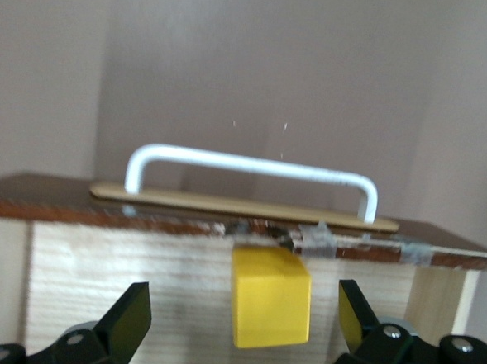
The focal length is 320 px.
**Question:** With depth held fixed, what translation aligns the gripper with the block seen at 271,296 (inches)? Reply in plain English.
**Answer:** Move 0.6 in to the right and 0.8 in down.

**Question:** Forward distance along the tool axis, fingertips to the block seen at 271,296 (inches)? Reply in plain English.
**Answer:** The block seen at 271,296 is 1.1 in ahead.

